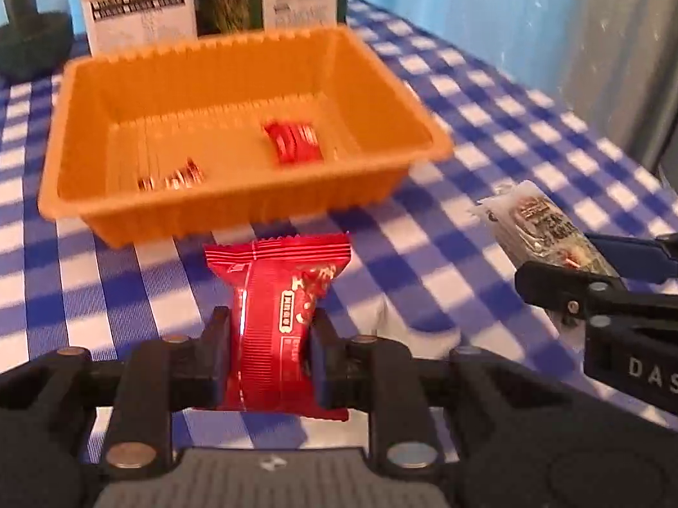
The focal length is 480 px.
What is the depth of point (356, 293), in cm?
29.6
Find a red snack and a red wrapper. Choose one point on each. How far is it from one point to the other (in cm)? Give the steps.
Red snack: at (275, 315), depth ≈ 14.2 cm
Red wrapper: at (294, 142), depth ≈ 37.6 cm
Gap in the image plane ≈ 8.2 cm
Depth gap = 37.6 - 14.2 = 23.4 cm
Straight-line distance = sqrt(gap in the image plane^2 + depth gap^2) = sqrt(8.2^2 + 23.4^2) = 24.8 cm
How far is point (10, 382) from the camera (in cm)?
7.5
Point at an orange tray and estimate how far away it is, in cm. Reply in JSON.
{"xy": [233, 209], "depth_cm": 31.5}
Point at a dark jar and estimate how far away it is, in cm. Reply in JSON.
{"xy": [24, 14], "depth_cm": 51.5}
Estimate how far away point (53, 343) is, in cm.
26.5
